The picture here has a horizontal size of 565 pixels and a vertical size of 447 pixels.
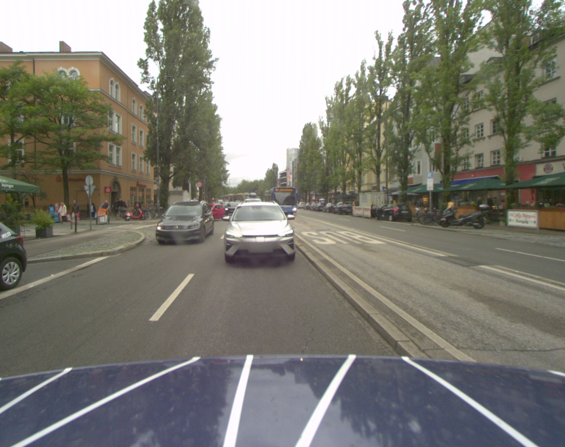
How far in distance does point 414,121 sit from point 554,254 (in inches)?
778

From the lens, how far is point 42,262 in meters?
7.96

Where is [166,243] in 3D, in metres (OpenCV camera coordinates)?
(-4.29, 0.71, 10.74)

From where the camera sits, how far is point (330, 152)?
6098 centimetres

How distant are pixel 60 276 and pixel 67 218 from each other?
2523 centimetres

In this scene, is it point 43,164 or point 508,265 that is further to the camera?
point 43,164

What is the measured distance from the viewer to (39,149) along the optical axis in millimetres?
28334

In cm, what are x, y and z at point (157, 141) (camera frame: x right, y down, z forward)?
(-1364, -881, 3076)

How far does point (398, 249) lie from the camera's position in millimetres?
9869

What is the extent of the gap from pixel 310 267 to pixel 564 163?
26074 millimetres

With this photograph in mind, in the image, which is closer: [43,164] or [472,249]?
[472,249]

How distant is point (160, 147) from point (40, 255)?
2367cm

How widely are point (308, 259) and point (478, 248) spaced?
692cm

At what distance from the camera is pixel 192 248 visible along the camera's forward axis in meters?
10.7

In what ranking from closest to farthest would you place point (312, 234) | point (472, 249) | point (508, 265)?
point (508, 265) → point (472, 249) → point (312, 234)

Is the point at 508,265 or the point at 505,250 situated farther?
the point at 505,250

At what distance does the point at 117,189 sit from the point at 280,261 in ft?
104

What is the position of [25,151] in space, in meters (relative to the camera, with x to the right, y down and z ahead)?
(-26.83, -7.44, 28.32)

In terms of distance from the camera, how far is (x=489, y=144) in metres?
30.6

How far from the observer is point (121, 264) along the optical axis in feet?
26.6

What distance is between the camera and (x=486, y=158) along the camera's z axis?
31.1 meters

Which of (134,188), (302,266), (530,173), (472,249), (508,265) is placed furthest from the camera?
(134,188)

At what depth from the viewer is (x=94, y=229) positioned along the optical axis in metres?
17.7
